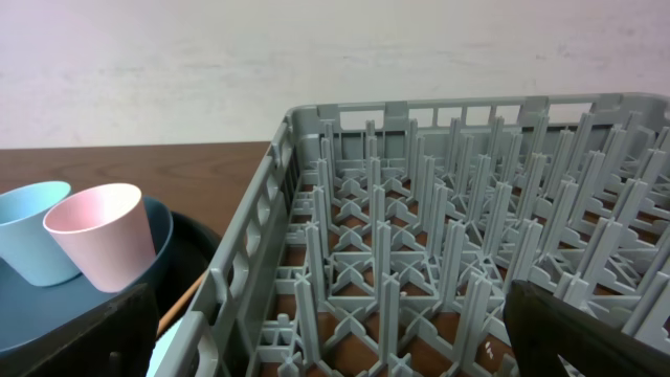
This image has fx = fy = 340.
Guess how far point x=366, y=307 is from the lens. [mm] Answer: 278 mm.
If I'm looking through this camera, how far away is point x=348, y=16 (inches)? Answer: 20.3 in.
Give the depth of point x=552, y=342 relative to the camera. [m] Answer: 0.075 m.
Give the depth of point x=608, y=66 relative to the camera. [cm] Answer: 52.3 cm.
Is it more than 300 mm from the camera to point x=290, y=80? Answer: Yes.
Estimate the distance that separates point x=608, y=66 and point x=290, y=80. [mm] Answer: 503 mm.
